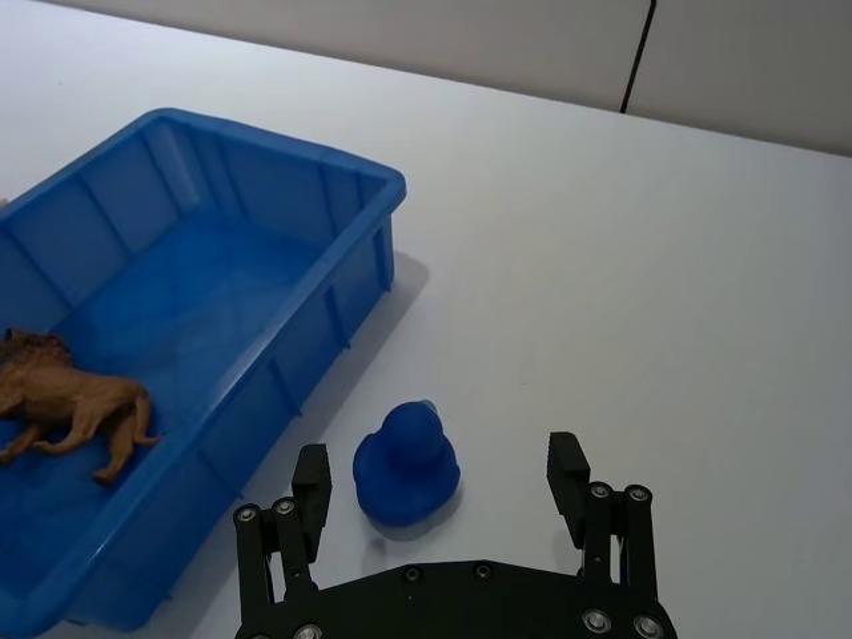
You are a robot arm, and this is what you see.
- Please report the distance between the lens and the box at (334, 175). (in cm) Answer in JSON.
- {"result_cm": 29.8}
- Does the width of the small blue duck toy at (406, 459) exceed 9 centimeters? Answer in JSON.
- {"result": false}
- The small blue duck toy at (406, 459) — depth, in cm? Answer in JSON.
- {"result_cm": 21.8}
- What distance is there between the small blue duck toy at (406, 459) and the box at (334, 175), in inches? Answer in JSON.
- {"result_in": 6.6}
